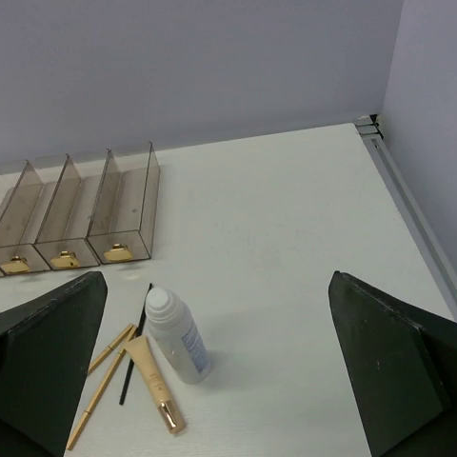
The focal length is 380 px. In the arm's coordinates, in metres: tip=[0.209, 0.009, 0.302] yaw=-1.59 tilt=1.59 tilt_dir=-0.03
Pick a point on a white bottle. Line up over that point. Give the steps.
White bottle: at (170, 323)
Spot straight below the gripper: (263, 449)
Gap right in the picture ≈ -0.069 m
Gap up in the picture ≈ 0.078 m
Picture right, in the arm's axes = (cos(yaw), sin(yaw)) = (cos(-1.59), sin(-1.59)) = (-0.019, -1.000)
Picture up, in the arm's axes = (-sin(yaw), cos(yaw)) = (1.000, -0.019)
Move = gap right × picture right + gap up × picture up = -0.069 × (-0.019, -1.000) + 0.078 × (1.000, -0.019) = (0.079, 0.068) m
Target = tip + move = (0.209, 0.009) + (0.079, 0.068) = (0.288, 0.077) m
Length of the move = √(0.079² + 0.068²) = 0.104 m
Lined up before moving (within 0.02 m)? 0.104 ≥ 0.02, so no
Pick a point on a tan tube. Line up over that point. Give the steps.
Tan tube: at (138, 347)
Spot straight below the gripper: (263, 449)
Gap right in the picture ≈ -0.145 m
Gap up in the picture ≈ 0.115 m
Picture right, in the arm's axes = (cos(yaw), sin(yaw)) = (cos(-1.59), sin(-1.59)) = (-0.019, -1.000)
Picture up, in the arm's axes = (-sin(yaw), cos(yaw)) = (1.000, -0.019)
Move = gap right × picture right + gap up × picture up = -0.145 × (-0.019, -1.000) + 0.115 × (1.000, -0.019) = (0.118, 0.143) m
Target = tip + move = (0.209, 0.009) + (0.118, 0.143) = (0.327, 0.152) m
Length of the move = √(0.118² + 0.143²) = 0.185 m
Lined up before moving (within 0.02 m)? 0.185 ≥ 0.02, so no
